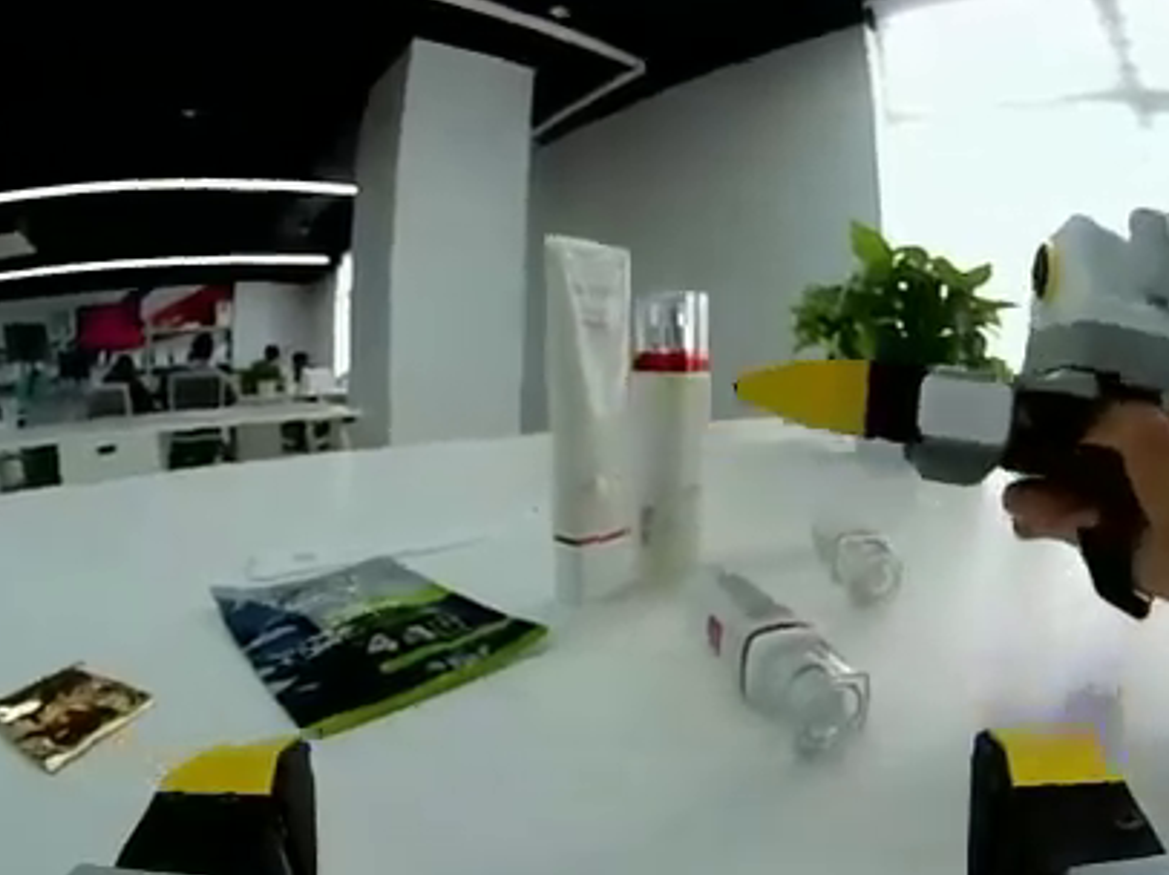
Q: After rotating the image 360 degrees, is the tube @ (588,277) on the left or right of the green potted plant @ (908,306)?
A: Left.
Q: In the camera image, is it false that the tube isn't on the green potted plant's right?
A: No.
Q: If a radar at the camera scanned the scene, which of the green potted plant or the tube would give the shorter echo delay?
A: The tube.
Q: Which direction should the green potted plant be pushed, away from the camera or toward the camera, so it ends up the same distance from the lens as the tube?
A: Toward the camera.
